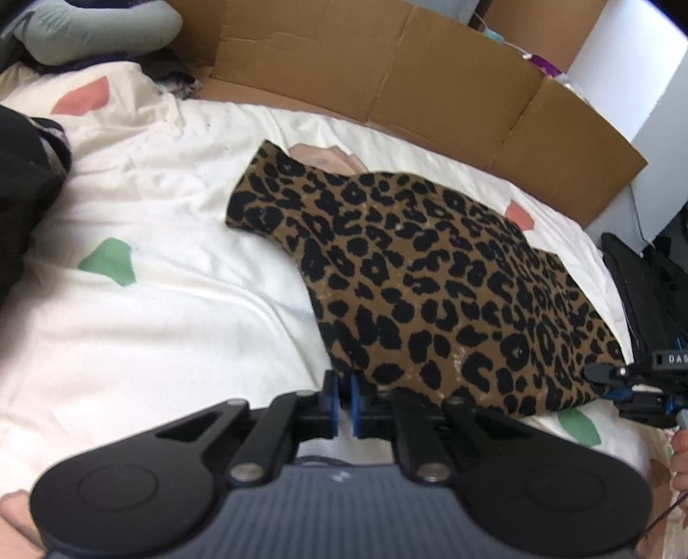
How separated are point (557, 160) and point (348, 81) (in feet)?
1.231

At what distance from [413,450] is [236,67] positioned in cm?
60.3

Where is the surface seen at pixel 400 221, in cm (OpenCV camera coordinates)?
(4.7, -6.1, 24.8)

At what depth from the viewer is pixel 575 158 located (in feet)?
1.291

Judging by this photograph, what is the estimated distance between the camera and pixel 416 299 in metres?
0.206

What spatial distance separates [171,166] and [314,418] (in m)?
0.267

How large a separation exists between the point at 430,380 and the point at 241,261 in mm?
148

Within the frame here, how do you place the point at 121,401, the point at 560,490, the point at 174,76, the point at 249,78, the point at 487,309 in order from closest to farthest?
the point at 560,490 → the point at 121,401 → the point at 487,309 → the point at 174,76 → the point at 249,78

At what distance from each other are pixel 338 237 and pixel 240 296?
0.278 feet

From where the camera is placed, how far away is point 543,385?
0.199 m

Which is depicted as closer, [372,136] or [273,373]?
[273,373]

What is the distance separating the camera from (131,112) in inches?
9.99

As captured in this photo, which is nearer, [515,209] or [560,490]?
[560,490]

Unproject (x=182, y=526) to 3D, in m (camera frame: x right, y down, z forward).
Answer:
(-0.027, 0.039, 0.039)

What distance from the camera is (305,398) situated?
3.84 inches

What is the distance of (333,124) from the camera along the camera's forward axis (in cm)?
37.6

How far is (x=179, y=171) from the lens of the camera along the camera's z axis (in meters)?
0.246

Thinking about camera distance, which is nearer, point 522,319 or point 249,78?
point 522,319

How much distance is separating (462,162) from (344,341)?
0.447m

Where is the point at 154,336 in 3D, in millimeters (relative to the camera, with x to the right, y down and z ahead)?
(-110, 23, 163)

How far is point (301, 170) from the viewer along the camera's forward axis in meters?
0.272

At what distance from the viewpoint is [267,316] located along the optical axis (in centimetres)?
18.9

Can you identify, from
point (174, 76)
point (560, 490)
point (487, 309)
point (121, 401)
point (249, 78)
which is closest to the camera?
point (560, 490)
